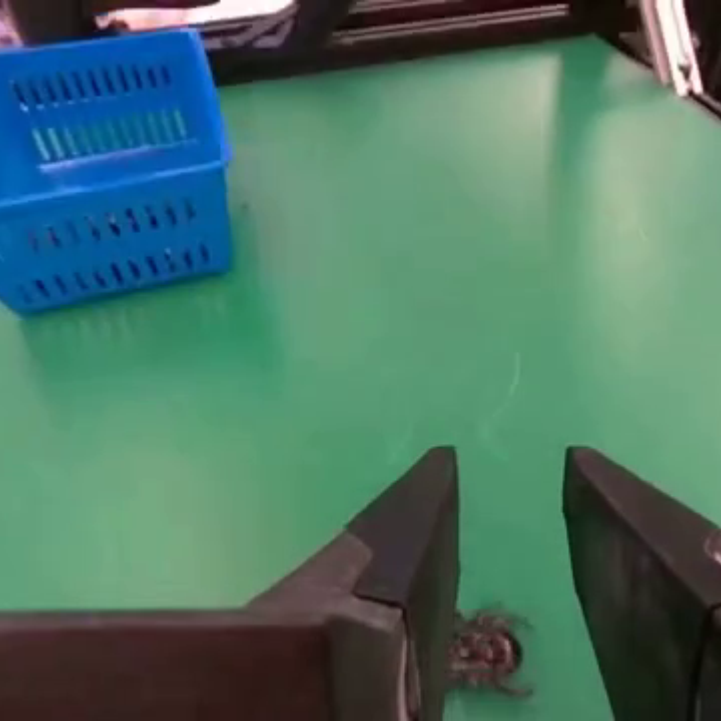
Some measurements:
[request] Find how much the tiny black spider trinket at (485, 655) is above or below the end effector axis, per the wrist camera.
[reply] 7.9 centimetres down
[request] What is the projected distance from the fingertips to the tiny black spider trinket at (485, 655) along the approach direction?
[reply] 4.2 centimetres
